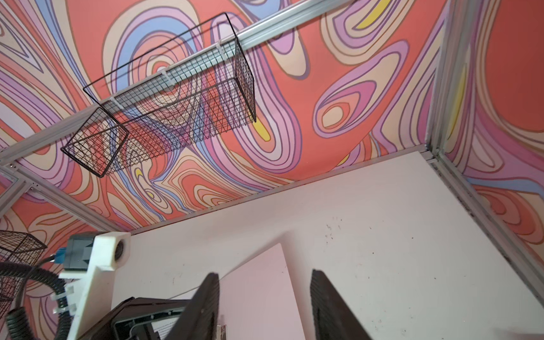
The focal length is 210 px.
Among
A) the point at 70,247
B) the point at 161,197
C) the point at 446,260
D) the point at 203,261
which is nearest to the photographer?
the point at 70,247

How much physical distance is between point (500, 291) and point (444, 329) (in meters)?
0.119

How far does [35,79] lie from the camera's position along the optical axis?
47.4cm

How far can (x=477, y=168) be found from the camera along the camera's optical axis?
0.517m

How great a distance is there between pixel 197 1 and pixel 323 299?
50.6 cm

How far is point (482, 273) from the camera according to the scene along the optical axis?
433 mm

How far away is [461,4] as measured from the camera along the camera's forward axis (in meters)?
0.399

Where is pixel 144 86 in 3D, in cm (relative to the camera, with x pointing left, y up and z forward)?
(28.8, 17.8, 46.3)

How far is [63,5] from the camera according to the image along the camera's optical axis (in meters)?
0.389

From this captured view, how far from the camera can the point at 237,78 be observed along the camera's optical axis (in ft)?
1.311

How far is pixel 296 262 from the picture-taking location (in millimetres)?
569

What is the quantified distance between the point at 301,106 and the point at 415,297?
46.2cm

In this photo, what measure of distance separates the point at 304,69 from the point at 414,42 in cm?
24.2

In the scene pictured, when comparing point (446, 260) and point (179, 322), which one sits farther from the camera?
point (446, 260)

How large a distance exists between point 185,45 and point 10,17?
34.3 cm

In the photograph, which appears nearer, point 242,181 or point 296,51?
point 296,51

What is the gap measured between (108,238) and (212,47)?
37.0 cm

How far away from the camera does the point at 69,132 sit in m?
0.553

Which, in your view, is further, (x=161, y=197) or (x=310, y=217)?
(x=161, y=197)

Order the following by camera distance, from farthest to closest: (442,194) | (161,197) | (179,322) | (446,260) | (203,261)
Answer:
1. (161,197)
2. (203,261)
3. (442,194)
4. (446,260)
5. (179,322)

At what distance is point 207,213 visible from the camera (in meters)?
0.790

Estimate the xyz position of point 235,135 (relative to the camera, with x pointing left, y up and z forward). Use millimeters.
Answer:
(111, 95, 620)

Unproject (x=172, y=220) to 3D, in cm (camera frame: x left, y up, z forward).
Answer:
(40.7, -18.9, 85.8)
